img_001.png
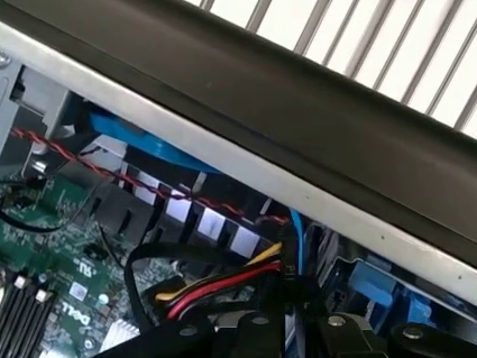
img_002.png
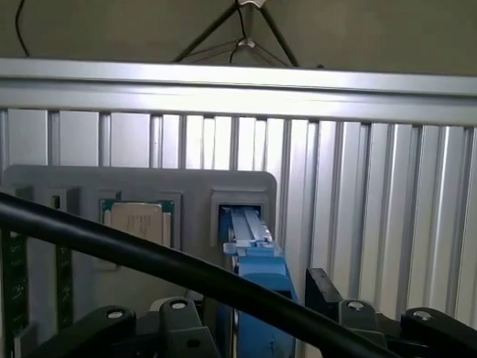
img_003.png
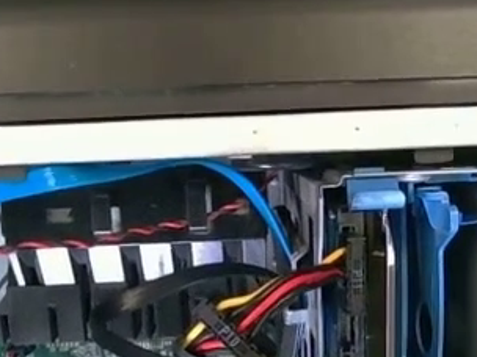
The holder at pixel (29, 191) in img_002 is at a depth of 26.3 centimeters.
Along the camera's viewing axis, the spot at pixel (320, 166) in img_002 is 28.0 centimeters out.
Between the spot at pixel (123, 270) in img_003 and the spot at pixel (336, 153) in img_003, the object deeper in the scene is the spot at pixel (123, 270) in img_003.
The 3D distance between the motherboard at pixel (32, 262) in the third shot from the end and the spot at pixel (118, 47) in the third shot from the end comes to 26.3 centimeters.
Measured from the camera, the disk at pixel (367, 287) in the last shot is 19.4 centimeters away.
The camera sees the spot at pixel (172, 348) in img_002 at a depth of 7.9 centimeters.
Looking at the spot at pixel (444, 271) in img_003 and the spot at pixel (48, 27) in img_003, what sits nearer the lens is the spot at pixel (48, 27) in img_003.
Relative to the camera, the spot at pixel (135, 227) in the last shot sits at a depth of 24.3 centimeters.
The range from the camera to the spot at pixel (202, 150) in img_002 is 27.6 centimeters.
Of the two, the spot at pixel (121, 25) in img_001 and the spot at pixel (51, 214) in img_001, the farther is the spot at pixel (51, 214) in img_001.
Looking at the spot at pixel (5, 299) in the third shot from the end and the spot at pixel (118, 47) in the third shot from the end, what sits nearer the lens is the spot at pixel (118, 47) in the third shot from the end.
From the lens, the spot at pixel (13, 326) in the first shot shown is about 37.1 centimeters away.
